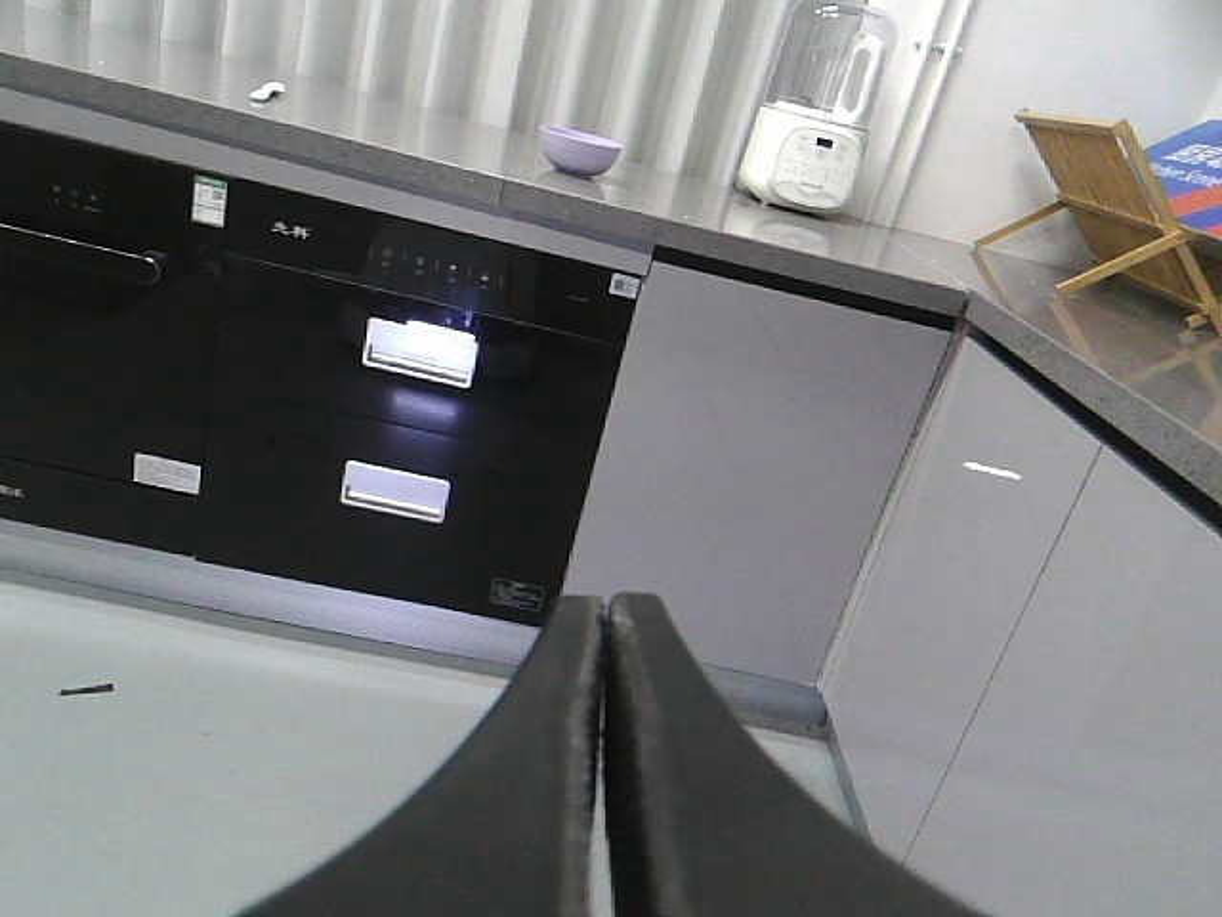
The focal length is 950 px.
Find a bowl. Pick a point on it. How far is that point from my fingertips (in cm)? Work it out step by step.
Where the fingertips would meet: pixel (611, 669), depth ≈ 12.0 cm
Bowl: pixel (583, 153), depth ≈ 147.6 cm
Ahead = object depth - fingertip depth = 147.6 - 12.0 = 135.6 cm
Right of the fingertips ≈ -4.3 cm
Down from the fingertips ≈ -46.3 cm
Total distance = sqrt(ahead^2 + right^2 + down^2) = sqrt(135.6^2 + (-4.3)^2 + (-46.3)^2) = 143.4 cm
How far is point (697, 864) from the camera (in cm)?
6.4
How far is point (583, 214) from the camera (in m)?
1.344
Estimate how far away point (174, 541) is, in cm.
156.6
